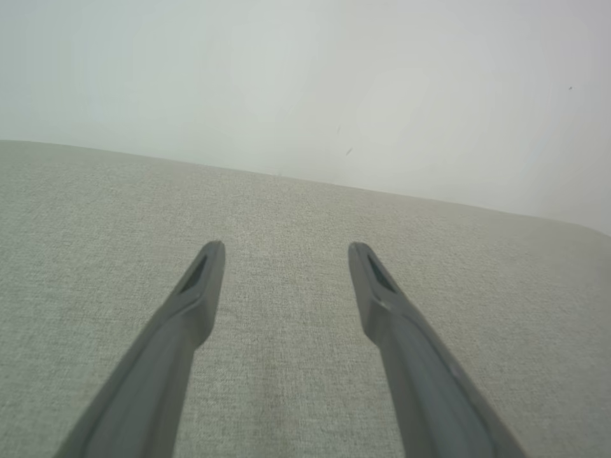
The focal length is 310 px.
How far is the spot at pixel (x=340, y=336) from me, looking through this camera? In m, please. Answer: roughly 0.200 m
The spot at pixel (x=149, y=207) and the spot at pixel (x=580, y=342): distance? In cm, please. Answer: roughly 36.8 cm
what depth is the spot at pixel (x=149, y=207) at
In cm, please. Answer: roughly 26.0 cm
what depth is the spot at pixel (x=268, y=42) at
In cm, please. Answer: roughly 45.8 cm
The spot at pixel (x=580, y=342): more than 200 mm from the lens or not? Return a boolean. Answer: true
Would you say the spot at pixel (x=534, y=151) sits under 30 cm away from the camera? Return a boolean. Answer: false
